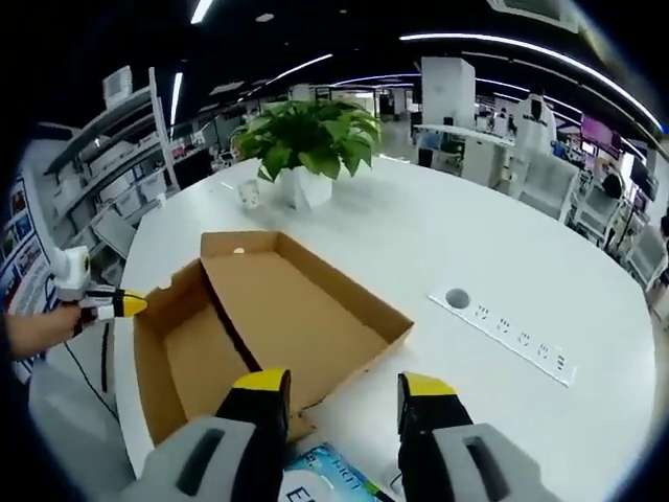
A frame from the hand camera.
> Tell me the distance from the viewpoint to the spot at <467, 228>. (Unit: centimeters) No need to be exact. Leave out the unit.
46
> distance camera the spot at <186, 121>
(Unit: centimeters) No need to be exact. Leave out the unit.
377
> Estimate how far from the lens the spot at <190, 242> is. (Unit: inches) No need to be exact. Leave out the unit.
21
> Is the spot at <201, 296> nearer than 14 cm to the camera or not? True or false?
False.
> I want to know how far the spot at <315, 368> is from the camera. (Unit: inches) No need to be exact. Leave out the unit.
8
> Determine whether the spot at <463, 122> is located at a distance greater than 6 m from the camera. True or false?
False.
